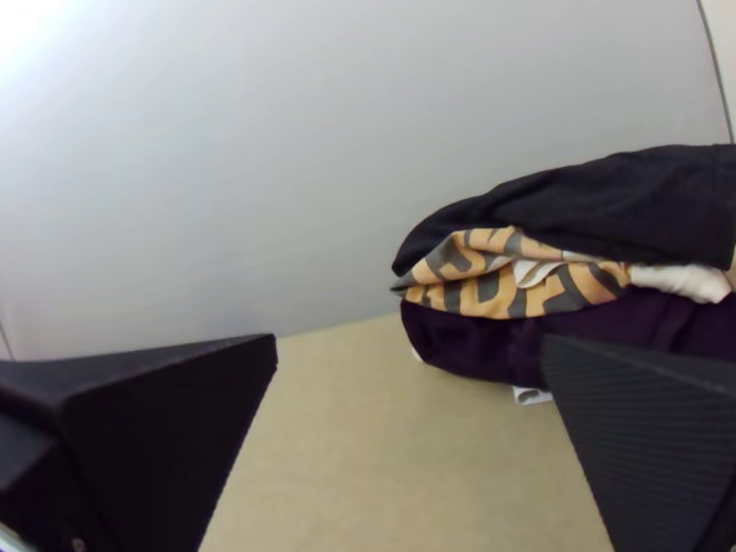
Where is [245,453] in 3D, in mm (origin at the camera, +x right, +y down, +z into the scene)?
(-114, 162, 356)

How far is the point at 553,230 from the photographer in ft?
0.952

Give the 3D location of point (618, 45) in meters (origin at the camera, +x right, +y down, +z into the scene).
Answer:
(0.396, -0.366, 0.523)

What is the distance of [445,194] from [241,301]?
1.324 ft

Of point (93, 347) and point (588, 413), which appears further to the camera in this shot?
point (93, 347)

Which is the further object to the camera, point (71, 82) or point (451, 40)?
point (71, 82)

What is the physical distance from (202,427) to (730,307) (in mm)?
302

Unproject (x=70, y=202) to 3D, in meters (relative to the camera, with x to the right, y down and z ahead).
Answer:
(-0.658, -0.142, 0.760)

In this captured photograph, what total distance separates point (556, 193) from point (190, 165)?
614mm

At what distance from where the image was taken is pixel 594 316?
0.275 m

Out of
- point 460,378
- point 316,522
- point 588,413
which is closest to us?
point 588,413

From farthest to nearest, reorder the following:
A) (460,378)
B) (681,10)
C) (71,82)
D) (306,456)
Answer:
(71,82) > (681,10) > (460,378) > (306,456)

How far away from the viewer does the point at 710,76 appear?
1.645 ft

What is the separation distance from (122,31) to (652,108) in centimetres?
97.8

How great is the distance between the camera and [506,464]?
25.6 cm

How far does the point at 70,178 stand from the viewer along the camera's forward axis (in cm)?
74.3

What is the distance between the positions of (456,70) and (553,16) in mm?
186

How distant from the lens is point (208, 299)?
2.500 ft

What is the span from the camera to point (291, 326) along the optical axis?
74.9 cm

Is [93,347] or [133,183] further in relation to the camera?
[93,347]

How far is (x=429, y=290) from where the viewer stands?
36.3 centimetres

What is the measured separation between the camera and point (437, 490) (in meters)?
0.255

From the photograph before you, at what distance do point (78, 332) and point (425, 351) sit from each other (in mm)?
896
